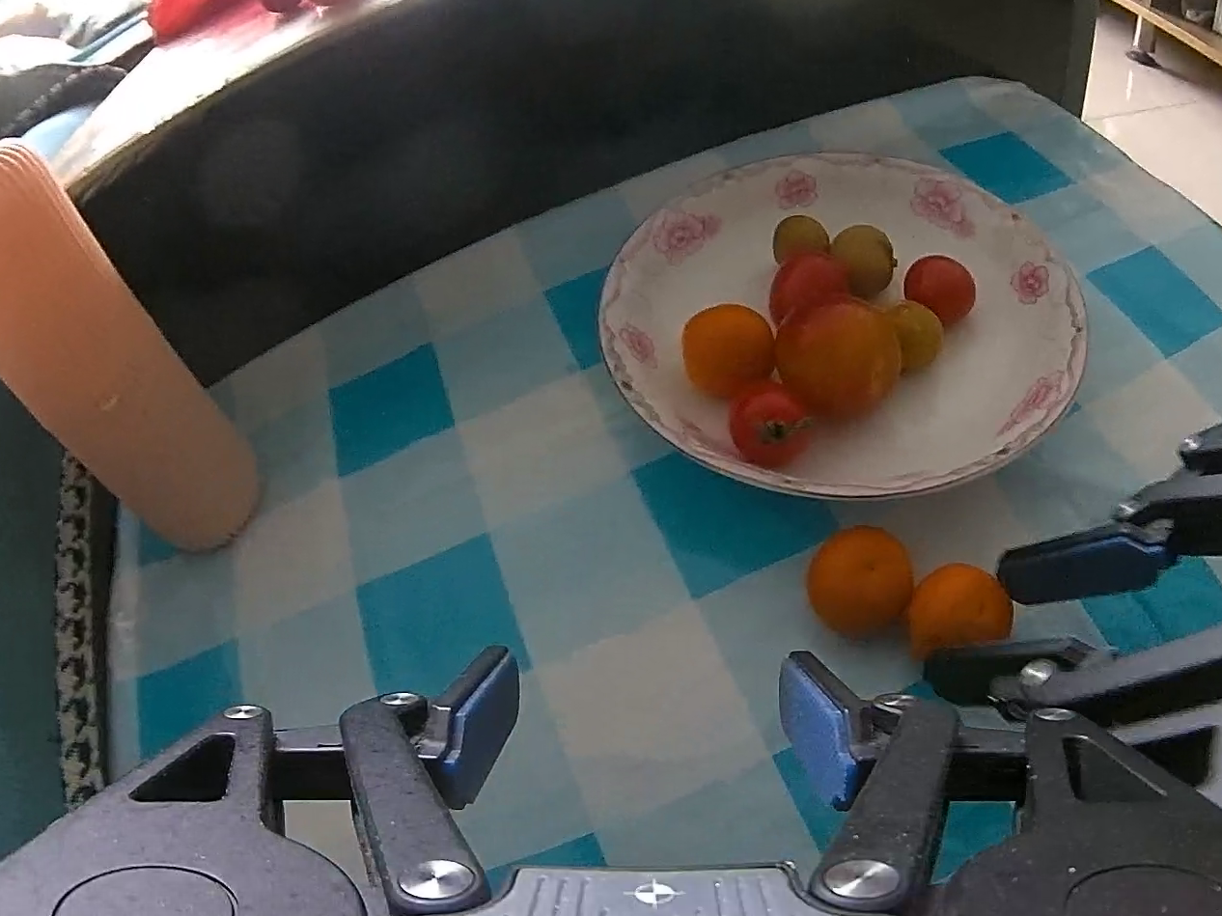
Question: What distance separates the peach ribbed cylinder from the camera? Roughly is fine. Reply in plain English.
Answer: Depth: 24 centimeters.

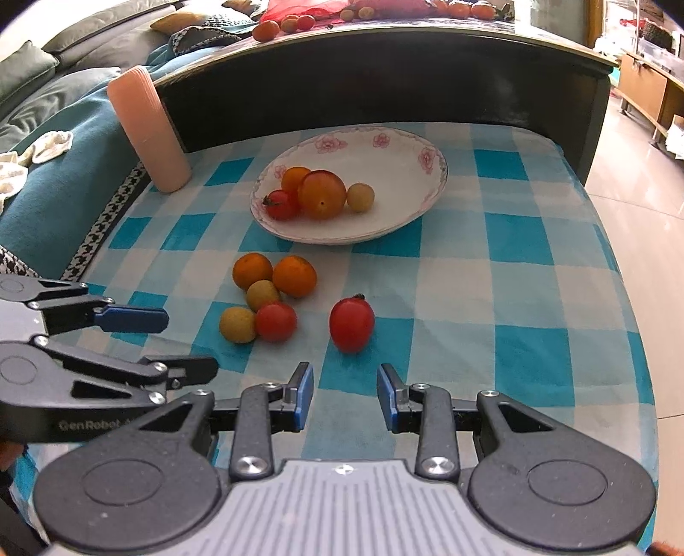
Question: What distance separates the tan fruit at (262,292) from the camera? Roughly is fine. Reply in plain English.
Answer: Depth: 23 centimeters.

